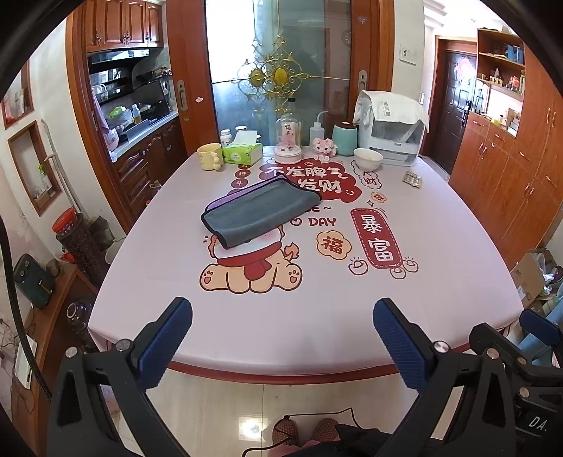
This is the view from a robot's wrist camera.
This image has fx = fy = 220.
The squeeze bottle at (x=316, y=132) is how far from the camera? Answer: 80.7 cm
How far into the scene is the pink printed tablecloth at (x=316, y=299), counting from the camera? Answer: 39.1 cm
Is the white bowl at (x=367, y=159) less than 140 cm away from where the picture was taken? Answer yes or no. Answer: yes
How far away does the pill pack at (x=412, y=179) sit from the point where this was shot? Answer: 70.8 cm
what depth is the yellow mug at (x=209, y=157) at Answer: 72.7 cm
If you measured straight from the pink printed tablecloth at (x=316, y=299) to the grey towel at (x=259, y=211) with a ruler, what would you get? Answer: 27.8 cm
